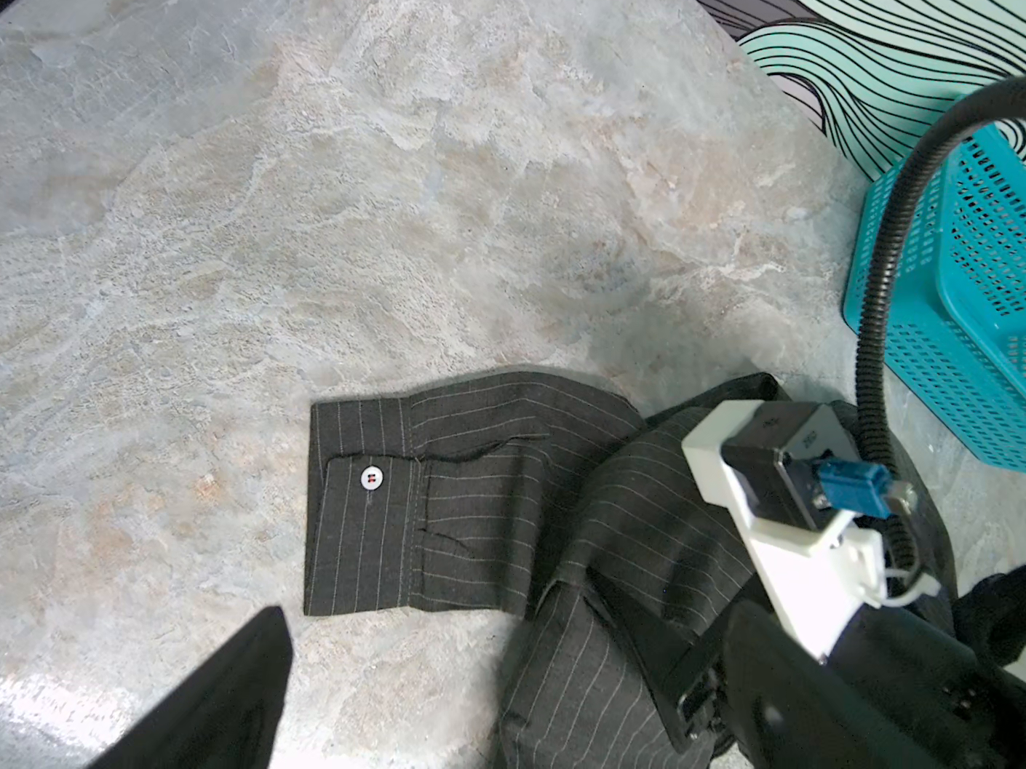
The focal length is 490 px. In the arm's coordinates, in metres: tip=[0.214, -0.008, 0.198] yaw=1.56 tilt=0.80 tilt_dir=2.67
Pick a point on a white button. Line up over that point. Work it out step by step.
White button: pixel (373, 476)
Spot straight below the gripper: (354, 526)
Error right in the image ≈ 0.009 m
Error up in the image ≈ 0.024 m
Image right, in the arm's axes = (cos(yaw), sin(yaw)) = (cos(1.56), sin(1.56)) = (0.011, 1.000)
Image up, in the arm's axes = (-sin(yaw), cos(yaw)) = (-1.000, 0.011)
Move = error right * image right + error up * image up = 0.009 * (0.011, 1.000) + 0.024 * (-1.000, 0.011) = (-0.024, 0.009) m
New position = tip + move = (0.214, -0.008) + (-0.024, 0.009) = (0.190, 0.001) m
Distance to move = sqrt((-0.024)^2 + 0.009^2) = 0.026 m
Already lined up (within 0.02 m)? 0.026 >= 0.02, so no
